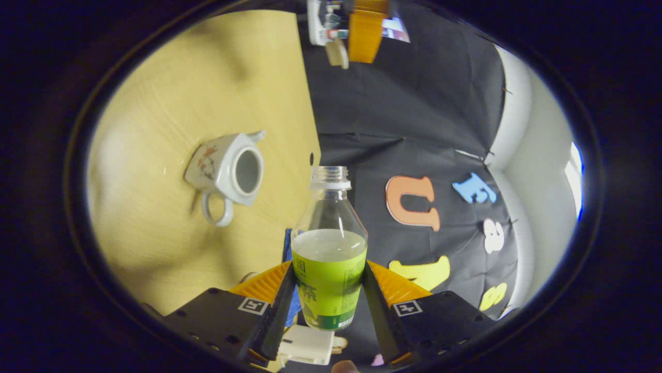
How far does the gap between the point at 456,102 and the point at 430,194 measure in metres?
0.88

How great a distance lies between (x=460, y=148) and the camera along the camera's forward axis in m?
1.01

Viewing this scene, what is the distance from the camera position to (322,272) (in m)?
0.10

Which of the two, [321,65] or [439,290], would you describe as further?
[321,65]

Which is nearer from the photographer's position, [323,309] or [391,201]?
[323,309]

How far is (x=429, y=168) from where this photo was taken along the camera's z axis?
0.89 m

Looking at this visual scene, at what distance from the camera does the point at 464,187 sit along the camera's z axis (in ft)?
2.75

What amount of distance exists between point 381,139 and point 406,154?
185 millimetres

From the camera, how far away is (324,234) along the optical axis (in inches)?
4.28

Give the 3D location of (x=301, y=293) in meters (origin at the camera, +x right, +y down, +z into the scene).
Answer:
(-0.027, 0.101, 0.115)

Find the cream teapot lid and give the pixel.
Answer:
[337,53]

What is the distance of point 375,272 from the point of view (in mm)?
110

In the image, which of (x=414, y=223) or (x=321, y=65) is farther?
(x=321, y=65)

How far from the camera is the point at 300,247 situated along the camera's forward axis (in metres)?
0.11

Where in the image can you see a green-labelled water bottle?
[329,280]

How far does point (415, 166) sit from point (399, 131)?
28.2cm

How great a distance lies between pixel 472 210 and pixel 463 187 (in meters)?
0.18

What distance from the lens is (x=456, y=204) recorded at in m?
0.76

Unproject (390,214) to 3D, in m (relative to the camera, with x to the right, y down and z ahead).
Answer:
(0.253, 0.119, 0.696)
